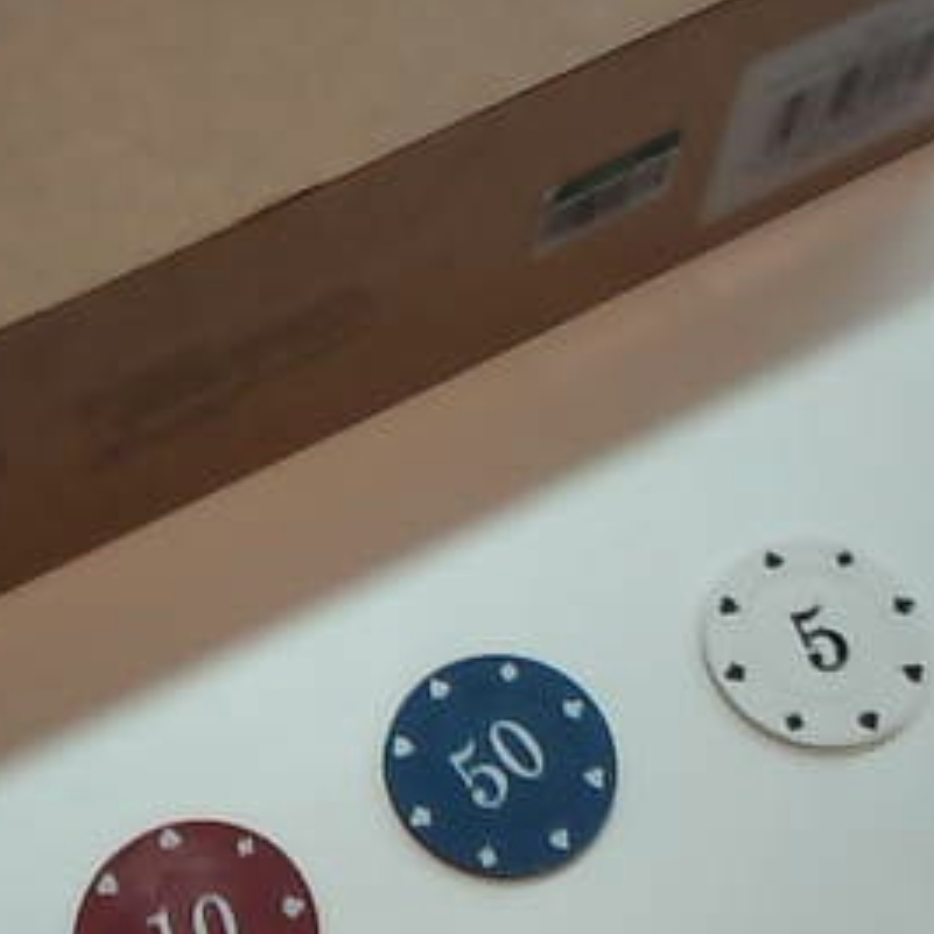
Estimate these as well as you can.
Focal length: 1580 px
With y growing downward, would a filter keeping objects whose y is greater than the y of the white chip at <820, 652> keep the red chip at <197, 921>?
yes
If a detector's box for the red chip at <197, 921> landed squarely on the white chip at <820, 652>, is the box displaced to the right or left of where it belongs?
right
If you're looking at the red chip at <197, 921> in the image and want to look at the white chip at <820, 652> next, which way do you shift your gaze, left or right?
right
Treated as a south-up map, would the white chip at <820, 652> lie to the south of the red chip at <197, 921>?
yes
